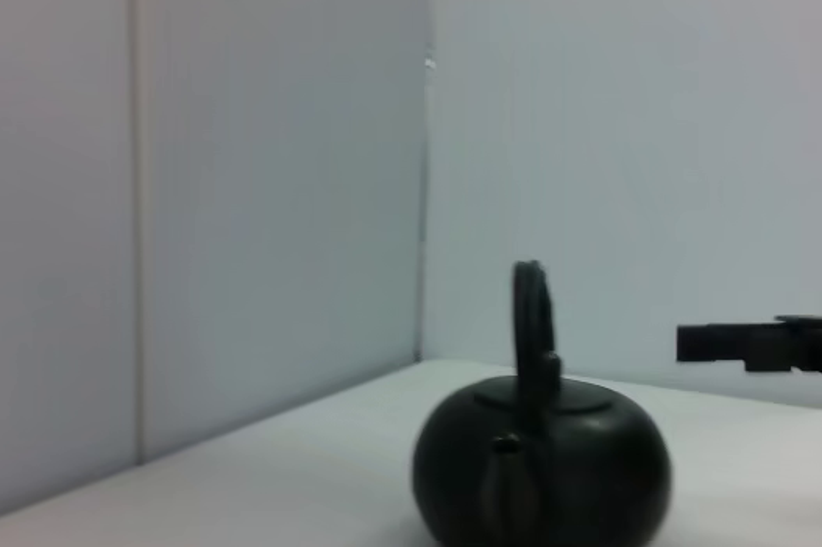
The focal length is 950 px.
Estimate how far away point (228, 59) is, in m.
0.672
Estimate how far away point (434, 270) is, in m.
0.976
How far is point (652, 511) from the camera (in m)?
0.455
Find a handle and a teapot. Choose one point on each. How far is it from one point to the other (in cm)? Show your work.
Handle: pixel (532, 324), depth ≈ 44.5 cm
Teapot: pixel (540, 480), depth ≈ 43.2 cm
Offset in the image plane ≈ 7.1 cm
Depth offset = 44.5 − 43.2 = 1.3 cm
Distance = √(offset in the image plane² + depth offset²) = √(7.1² + 1.3²) = 7.2 cm
